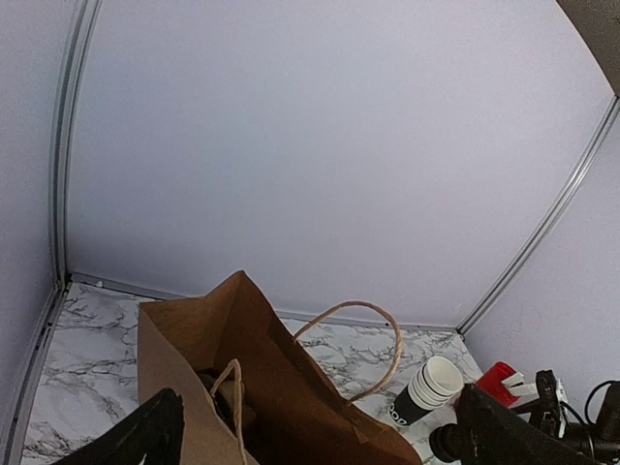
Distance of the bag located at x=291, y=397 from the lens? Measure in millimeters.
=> 308 millimeters
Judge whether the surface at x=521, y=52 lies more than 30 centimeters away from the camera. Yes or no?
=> yes
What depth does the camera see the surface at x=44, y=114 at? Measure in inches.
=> 13.9 inches
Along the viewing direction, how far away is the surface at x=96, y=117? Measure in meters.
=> 0.434 meters
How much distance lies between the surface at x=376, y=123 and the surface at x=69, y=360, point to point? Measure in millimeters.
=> 684 millimeters
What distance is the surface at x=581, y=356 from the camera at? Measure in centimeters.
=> 65.2 centimeters
